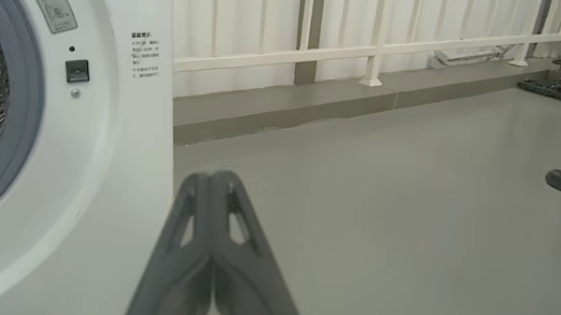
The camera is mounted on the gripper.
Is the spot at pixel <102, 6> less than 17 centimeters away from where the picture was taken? No
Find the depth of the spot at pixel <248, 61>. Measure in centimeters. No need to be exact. I'd say 148 centimeters.
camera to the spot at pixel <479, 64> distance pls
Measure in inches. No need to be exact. Approximately 88 inches.
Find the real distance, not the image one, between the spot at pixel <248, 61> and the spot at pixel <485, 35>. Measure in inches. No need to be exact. Approximately 48 inches.
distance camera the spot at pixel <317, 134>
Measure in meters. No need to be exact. That's 1.54 meters.
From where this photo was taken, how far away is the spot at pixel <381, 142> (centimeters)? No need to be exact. Close to 152 centimeters.
